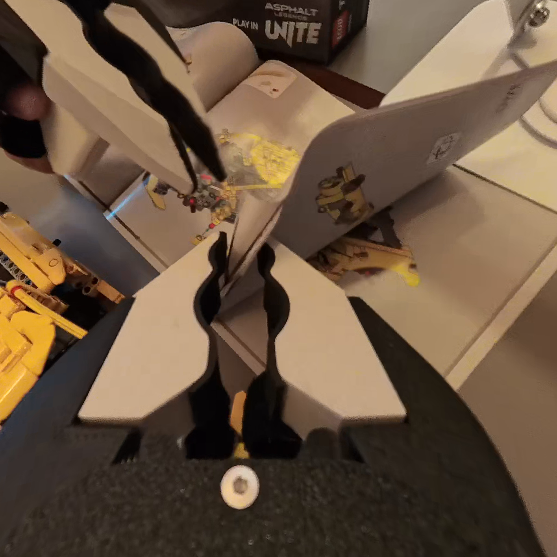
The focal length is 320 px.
which nearer the surface at (76, 141) or the surface at (337, 361) = The surface at (337, 361).
Euclidean the surface at (71, 55)–the surface at (76, 141) = 3 centimetres.
range to the surface at (361, 194) = 16 centimetres.
estimated 3D distance, the surface at (337, 361) to the surface at (361, 194) = 11 centimetres.
real distance the surface at (203, 246) to the surface at (245, 151) = 14 centimetres.
additional distance the surface at (97, 291) beyond the surface at (71, 55) = 12 centimetres.
far object the surface at (203, 246) vs the surface at (245, 151) = The surface at (245, 151).
